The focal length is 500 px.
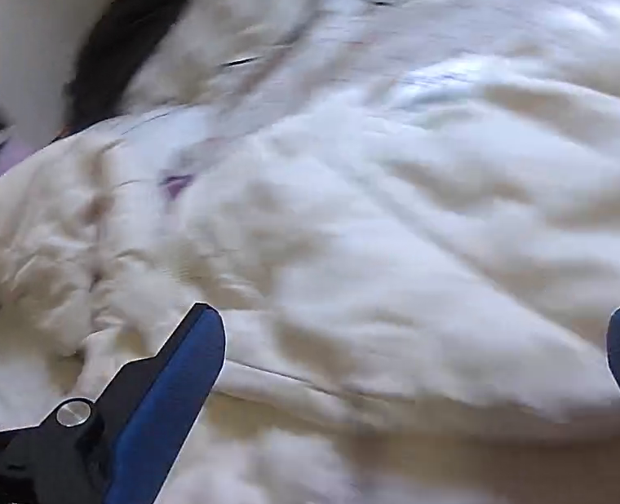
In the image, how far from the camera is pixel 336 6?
573 millimetres

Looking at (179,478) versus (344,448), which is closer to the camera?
(344,448)

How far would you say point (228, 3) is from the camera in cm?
64.6

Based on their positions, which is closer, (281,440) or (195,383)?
(195,383)

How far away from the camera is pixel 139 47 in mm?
711

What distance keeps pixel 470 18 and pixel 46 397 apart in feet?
1.73

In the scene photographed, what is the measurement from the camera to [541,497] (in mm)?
149

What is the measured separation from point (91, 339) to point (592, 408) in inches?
13.71

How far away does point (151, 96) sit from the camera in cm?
71.2

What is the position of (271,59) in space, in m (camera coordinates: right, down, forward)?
(-0.054, -0.236, 0.598)

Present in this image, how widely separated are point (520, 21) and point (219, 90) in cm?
40.9

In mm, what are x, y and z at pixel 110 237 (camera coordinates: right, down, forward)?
(-171, -7, 408)

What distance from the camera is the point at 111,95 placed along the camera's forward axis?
0.72 m

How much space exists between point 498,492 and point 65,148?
44.2 cm

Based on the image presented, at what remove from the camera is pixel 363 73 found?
44.7 cm

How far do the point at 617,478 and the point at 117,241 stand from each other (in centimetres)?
38.9

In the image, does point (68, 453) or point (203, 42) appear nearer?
point (68, 453)

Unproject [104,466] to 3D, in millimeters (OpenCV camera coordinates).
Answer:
(-36, 37, 75)

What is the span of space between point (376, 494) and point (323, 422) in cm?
4.0

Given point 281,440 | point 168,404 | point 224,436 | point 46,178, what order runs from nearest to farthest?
point 168,404 → point 281,440 → point 224,436 → point 46,178

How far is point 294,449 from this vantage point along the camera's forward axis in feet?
0.72

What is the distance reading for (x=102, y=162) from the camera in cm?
43.5

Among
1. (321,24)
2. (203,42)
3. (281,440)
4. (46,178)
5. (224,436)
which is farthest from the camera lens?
(203,42)
